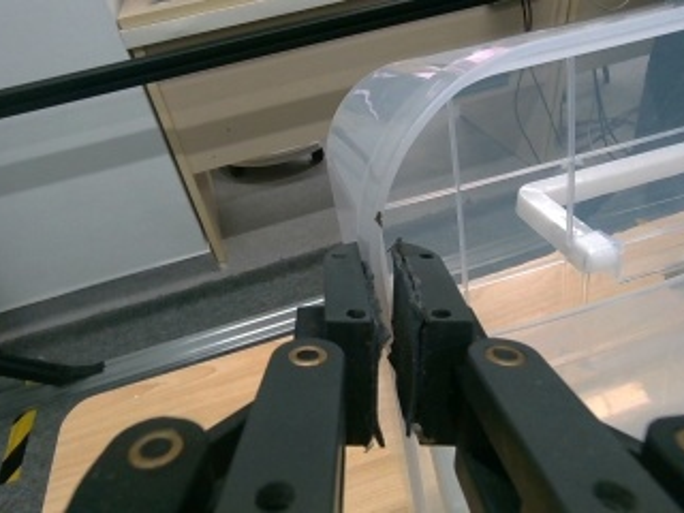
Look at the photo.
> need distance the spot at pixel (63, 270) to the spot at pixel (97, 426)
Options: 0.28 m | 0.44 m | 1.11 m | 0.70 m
1.11 m
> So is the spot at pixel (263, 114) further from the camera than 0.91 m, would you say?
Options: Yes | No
Yes
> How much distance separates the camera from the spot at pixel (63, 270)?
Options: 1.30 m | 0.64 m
1.30 m
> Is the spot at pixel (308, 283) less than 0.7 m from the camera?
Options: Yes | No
No
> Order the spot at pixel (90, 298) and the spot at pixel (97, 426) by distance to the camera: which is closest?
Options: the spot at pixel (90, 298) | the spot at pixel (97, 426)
the spot at pixel (97, 426)
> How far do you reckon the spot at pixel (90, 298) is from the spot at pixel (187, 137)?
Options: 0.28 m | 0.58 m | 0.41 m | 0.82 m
0.58 m
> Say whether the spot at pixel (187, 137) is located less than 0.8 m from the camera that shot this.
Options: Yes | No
No
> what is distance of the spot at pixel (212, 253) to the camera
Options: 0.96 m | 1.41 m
1.41 m
